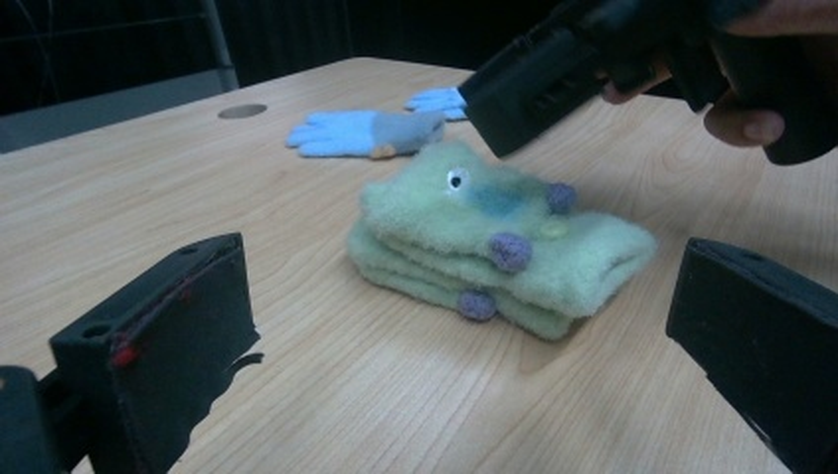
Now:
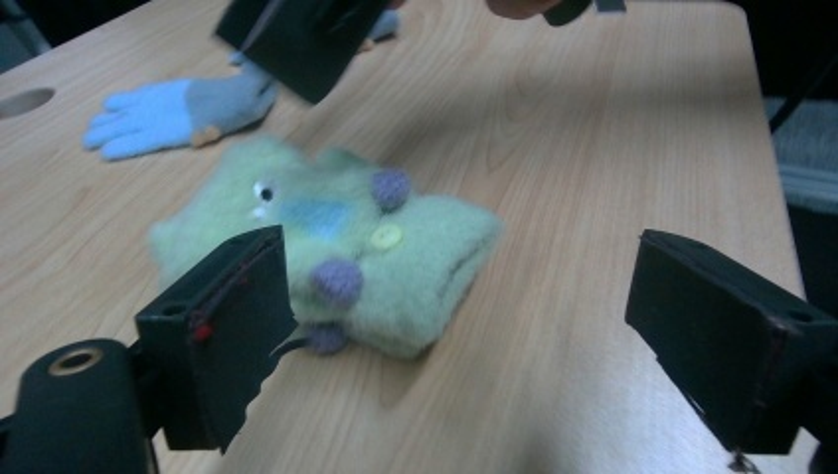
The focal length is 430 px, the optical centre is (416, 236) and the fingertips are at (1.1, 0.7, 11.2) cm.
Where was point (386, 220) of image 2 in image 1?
[554, 218]
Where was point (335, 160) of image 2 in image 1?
[515, 170]
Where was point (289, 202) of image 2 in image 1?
[477, 187]
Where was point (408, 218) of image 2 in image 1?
[572, 222]
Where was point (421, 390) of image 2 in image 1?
[559, 368]
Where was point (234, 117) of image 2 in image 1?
[410, 142]
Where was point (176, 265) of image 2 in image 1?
[385, 211]
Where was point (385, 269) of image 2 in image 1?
[552, 251]
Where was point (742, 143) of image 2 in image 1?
out of view
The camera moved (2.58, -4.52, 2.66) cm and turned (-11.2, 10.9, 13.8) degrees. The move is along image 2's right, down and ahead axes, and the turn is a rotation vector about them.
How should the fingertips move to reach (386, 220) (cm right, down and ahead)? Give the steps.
In image 1: (554, 218)
Lens distortion: small
With the camera's turn undone = (554, 218) rotated by (11.2, -10.9, -13.8) degrees = (453, 112)
Shift in y = 112 - 220 = -108 px
Pixels from centre = 112 - 236 = -124 px
Depth = (focal length × move down - pixels from centre × move ahead) / shift = (430 × (-4.52) - (-124) × 2.66) / (-108) = (-1943.6 - (-329.84)) / (-108) = -1613.76 / (-108) = 14.9 cm
Right of the camera = (x - centre x) × depth / focal length = (386 - 416) × 14.9 / 430 = -1.0 cm
Down from the camera = (y - centre y) × depth / focal length = (220 - 236) × 14.9 / 430 = -0.6 cm
Offset = (right, down, depth) - fingertips = (-1.0, -0.6, 14.9) - (1.1, 0.7, 11.2) = (-2.1, -1.3, 3.7) cm
Would closing now pinch that exact spot? no
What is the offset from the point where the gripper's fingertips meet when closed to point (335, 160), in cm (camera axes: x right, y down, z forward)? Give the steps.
In image 1: (515, 170)
Lens distortion: small
With the camera's turn undone = (515, 170) rotated by (11.2, -10.9, -13.8) degrees = (406, 70)
Shift in y = 70 - 160 = -90 px
Pixels from centre = 70 - 236 = -166 px
Depth = (focal length × move down - pixels from centre × move ahead) / shift = (430 × (-4.52) - (-166) × 2.66) / (-90) = (-1943.6 - (-441.56)) / (-90) = -1502.04 / (-90) = 16.7 cm
Right of the camera = (x - centre x) × depth / focal length = (335 - 416) × 16.7 / 430 = -3.1 cm
Down from the camera = (y - centre y) × depth / focal length = (160 - 236) × 16.7 / 430 = -3.0 cm
Offset = (right, down, depth) - fingertips = (-3.1, -3.0, 16.7) - (1.1, 0.7, 11.2) = (-4.2, -3.7, 5.5) cm
Would closing now pinch that exact spot? no
